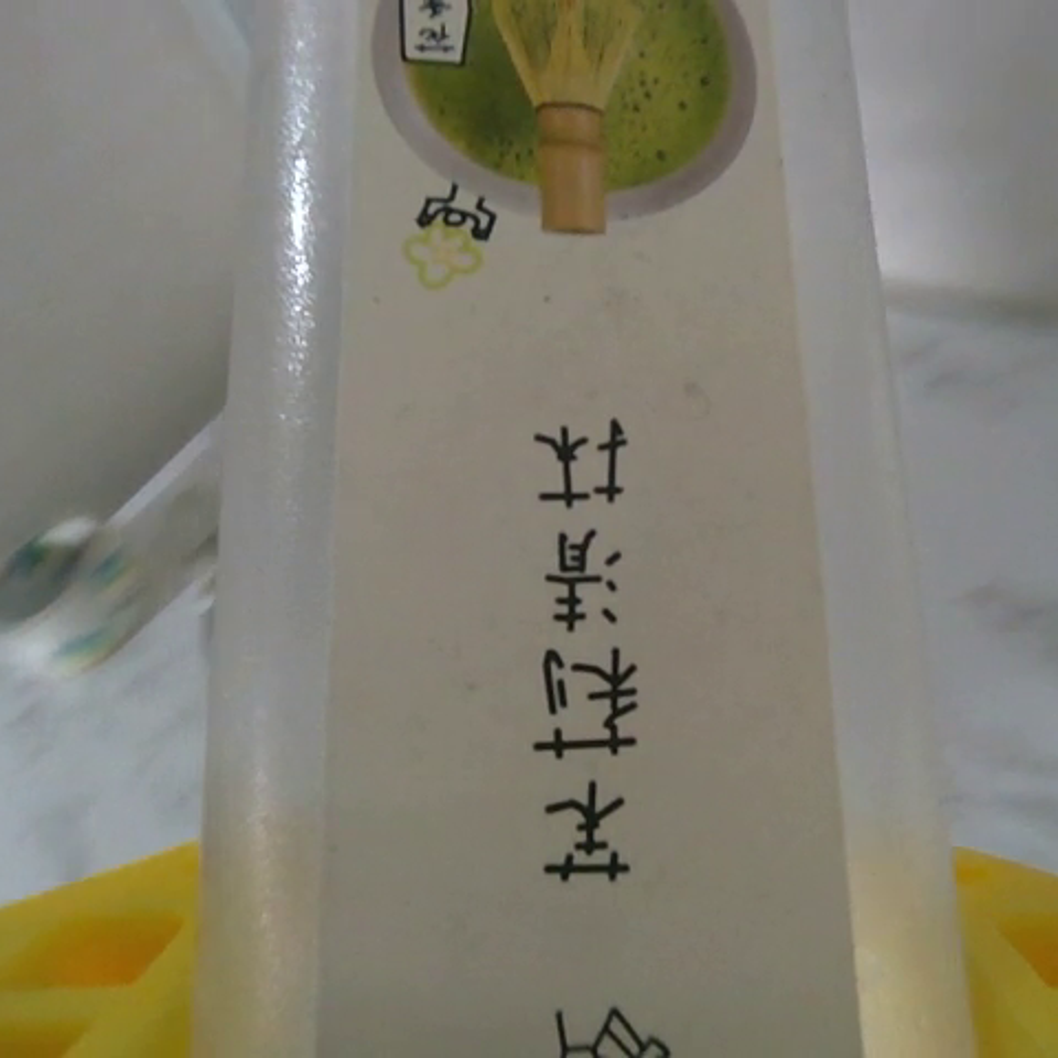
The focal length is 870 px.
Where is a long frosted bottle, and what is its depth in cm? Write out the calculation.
Position in the image: (594, 792)
Edges: (225, 529), (904, 529)
Span in the image = 904 - 225 = 679 px
Physical span: about 4.8 cm
Distance from the camera = focal length * physical span / span in the image = 870 * 4.8 / 679 = 6.2 cm
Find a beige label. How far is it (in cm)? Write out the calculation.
Position in the image: (589, 860)
Edges: (340, 529), (814, 529)
Span in the image = 814 - 340 = 474 px
Physical span: about 3.3 cm
Distance from the camera = focal length * physical span / span in the image = 870 * 3.3 / 474 = 6.1 cm
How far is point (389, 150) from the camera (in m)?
0.06
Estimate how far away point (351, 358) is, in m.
0.06
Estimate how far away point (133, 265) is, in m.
0.66
